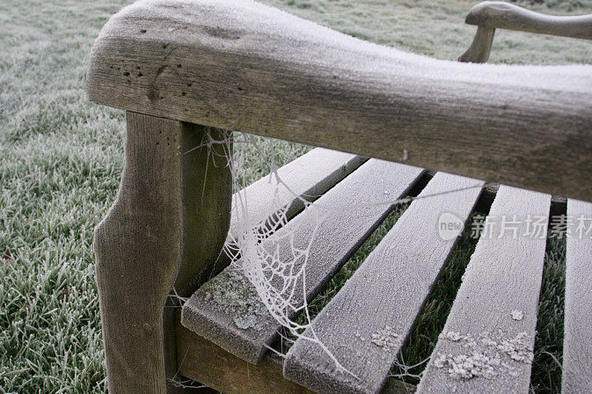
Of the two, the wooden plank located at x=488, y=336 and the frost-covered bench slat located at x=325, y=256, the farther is the frost-covered bench slat.
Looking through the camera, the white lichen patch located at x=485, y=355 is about 40.7 cm away.
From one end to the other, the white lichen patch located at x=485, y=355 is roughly 6.1 cm.
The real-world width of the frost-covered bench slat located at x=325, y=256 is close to 5.3 cm.
